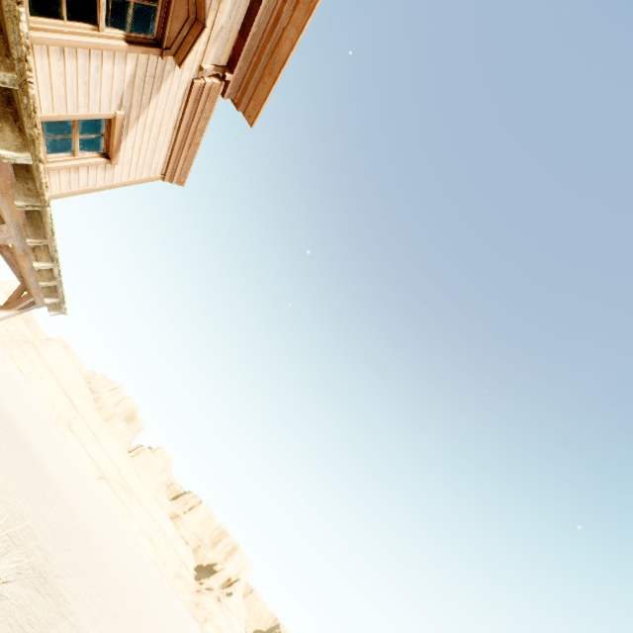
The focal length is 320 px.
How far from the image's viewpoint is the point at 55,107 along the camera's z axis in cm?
468

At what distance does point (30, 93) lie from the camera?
2.08m

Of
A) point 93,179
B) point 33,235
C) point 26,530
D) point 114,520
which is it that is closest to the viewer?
point 33,235

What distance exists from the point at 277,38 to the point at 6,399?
123ft

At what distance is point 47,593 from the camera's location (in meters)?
8.90

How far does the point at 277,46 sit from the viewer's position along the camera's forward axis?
18.0 ft

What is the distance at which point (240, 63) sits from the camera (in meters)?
5.64

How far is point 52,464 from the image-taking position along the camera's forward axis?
92.8ft

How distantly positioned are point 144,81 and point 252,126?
2.24 metres

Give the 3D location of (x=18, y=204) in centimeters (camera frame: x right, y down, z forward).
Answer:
(-281, -106, 298)

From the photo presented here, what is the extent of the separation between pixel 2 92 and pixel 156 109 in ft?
12.4

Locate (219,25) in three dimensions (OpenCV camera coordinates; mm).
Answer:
(-1528, -4569, 4965)

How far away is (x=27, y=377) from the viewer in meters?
67.9

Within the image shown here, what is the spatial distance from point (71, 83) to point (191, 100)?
198cm

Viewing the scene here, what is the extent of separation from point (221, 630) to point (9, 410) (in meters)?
83.5

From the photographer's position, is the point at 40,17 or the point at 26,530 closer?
the point at 40,17

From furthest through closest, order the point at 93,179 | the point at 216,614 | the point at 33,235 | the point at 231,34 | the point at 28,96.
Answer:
the point at 216,614
the point at 93,179
the point at 231,34
the point at 33,235
the point at 28,96

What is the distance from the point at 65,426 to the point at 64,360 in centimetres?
1637

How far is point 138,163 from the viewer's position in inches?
266

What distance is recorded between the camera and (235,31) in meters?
5.27

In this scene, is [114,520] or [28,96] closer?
[28,96]

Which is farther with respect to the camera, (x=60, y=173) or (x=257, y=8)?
(x=60, y=173)

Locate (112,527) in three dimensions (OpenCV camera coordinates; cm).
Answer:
(-2670, 2760, 4138)
